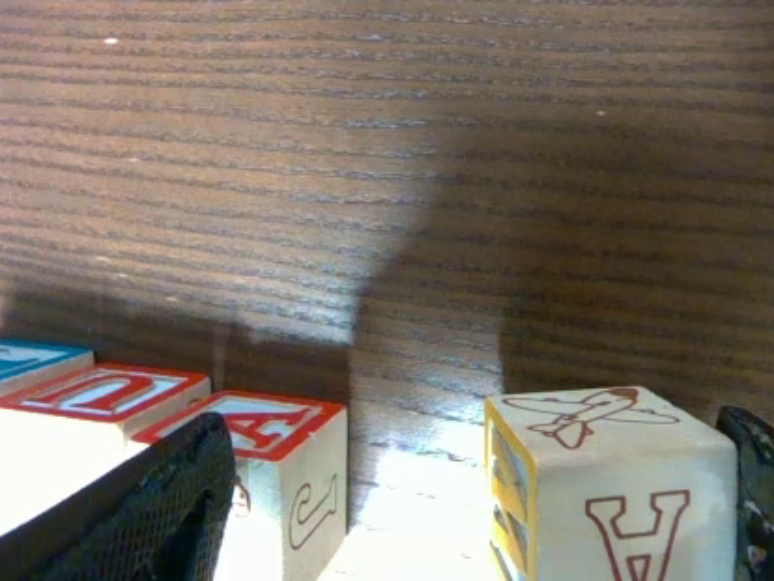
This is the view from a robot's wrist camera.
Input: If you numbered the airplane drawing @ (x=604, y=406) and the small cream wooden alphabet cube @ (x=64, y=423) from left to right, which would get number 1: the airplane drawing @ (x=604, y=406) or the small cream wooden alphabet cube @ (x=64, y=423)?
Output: the small cream wooden alphabet cube
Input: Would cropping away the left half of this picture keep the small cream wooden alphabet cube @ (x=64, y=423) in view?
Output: no
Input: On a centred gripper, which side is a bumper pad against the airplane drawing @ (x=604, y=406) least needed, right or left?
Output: left
